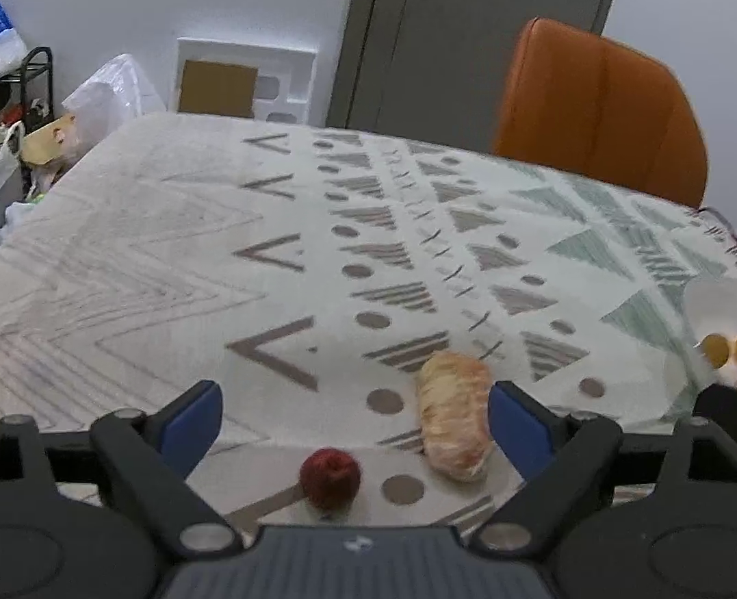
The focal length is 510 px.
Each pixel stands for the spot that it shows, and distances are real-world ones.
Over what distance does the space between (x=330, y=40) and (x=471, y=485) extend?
1559 mm

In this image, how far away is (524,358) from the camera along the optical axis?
0.272 meters

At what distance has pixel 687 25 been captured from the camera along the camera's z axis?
1.086m

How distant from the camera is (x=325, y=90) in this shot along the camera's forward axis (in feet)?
5.145

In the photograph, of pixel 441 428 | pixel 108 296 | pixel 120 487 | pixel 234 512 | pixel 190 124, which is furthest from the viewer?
pixel 190 124

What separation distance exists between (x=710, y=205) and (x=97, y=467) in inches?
53.96

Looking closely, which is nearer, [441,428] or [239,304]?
[441,428]

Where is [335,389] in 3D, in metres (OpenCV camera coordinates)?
(-0.015, 0.042, 0.232)

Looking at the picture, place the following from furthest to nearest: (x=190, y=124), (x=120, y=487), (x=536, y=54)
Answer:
(x=536, y=54), (x=190, y=124), (x=120, y=487)

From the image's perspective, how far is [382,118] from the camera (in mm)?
1653

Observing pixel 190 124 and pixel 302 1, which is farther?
pixel 302 1

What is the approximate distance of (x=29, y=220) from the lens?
0.274 meters

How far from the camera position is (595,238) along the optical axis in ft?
1.353

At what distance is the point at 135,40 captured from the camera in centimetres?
137.6

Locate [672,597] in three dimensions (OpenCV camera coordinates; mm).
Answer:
(36, 36, 45)

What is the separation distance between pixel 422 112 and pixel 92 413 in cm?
164.0

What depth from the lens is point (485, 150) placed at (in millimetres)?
1755

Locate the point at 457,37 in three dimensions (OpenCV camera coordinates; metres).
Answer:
(0.296, -0.850, 1.495)

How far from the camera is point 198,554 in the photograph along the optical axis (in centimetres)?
5.8

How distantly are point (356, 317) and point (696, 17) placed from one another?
144.3cm

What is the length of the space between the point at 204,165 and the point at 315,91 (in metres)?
1.327

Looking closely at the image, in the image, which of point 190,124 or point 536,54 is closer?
point 190,124

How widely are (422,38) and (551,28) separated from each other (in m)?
0.918
